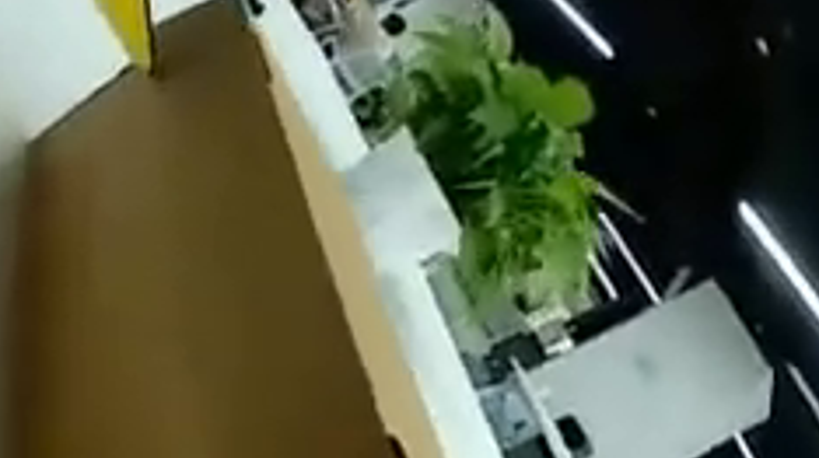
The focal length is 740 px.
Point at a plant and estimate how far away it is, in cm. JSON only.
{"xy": [495, 127], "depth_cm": 78.0}
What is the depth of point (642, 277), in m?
5.474
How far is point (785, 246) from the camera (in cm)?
383.3
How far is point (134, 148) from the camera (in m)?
0.243
